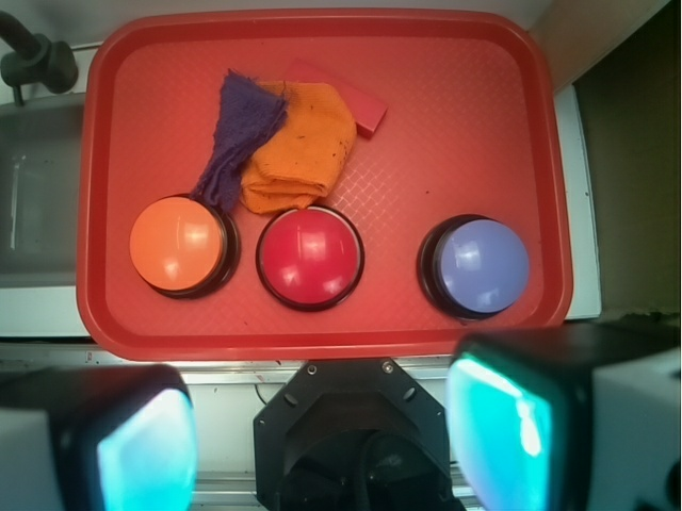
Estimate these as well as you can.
* **the tray at (501, 128) depth:** 11.9 inches
* **3D dist the tray at (501, 128) to the orange button at (180, 245):** 11.3 inches
* **sensor-to-point at (149, 63) distance:** 11.6 inches
* **the orange cloth at (304, 143) depth (from camera):** 10.5 inches
* **3D distance between the orange cloth at (304, 143) and the purple rag at (243, 134):** 1.8 inches
